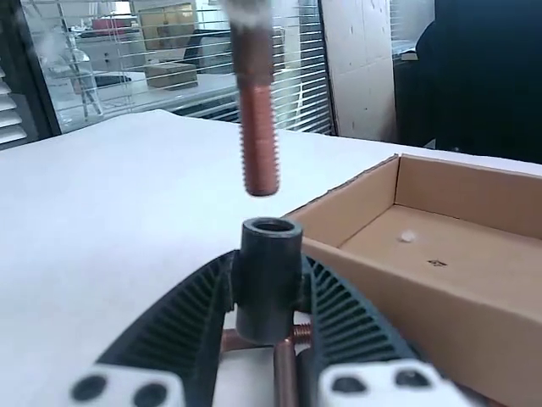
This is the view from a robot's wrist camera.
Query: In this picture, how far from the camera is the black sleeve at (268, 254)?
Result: about 11.7 cm
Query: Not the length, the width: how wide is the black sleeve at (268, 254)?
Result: about 2.0 cm
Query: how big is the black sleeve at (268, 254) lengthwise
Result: about 4.1 cm
